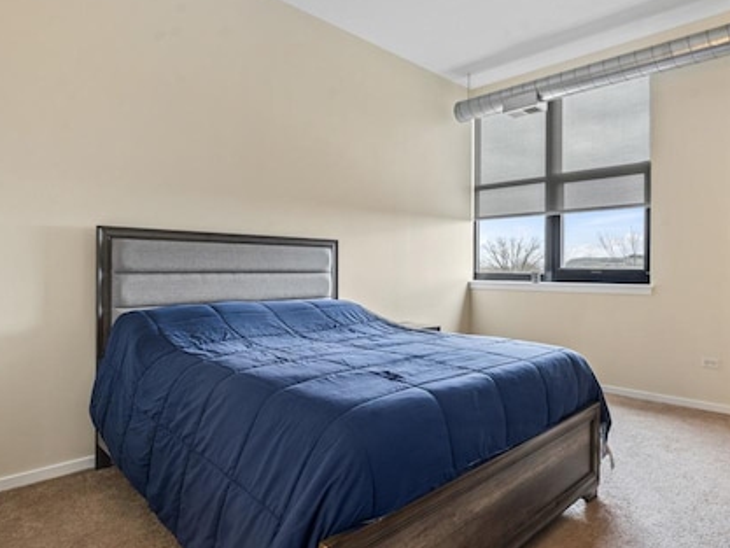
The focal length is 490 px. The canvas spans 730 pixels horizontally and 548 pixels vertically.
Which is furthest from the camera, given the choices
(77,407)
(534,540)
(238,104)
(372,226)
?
(372,226)

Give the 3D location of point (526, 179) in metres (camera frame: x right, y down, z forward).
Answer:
(1.61, -0.94, 4.74)

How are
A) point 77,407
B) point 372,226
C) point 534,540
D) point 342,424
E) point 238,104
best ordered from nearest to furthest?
point 342,424, point 534,540, point 77,407, point 238,104, point 372,226

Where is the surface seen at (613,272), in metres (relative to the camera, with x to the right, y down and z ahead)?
(2.20, -0.02, 4.13)

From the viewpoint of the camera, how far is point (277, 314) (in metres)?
3.08

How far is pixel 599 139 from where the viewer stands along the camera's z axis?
4207mm

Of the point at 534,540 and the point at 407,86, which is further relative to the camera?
the point at 407,86

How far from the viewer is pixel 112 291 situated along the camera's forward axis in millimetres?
2893

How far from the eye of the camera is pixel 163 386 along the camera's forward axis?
87.1 inches

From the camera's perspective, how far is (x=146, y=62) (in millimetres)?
3077

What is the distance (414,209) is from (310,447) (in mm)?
3403

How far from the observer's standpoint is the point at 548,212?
4529mm

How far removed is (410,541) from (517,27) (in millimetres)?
3749

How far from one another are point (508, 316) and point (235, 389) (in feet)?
11.6

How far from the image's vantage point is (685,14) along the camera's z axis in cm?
344

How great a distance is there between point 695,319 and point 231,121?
3.68 metres

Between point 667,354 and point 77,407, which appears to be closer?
point 77,407

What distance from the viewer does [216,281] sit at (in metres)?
3.23

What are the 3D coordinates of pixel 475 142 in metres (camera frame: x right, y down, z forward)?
(1.19, -1.40, 5.17)

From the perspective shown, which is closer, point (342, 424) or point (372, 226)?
point (342, 424)

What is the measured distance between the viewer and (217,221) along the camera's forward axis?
11.0 ft

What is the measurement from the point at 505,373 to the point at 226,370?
3.58 ft

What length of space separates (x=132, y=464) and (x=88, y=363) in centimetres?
87
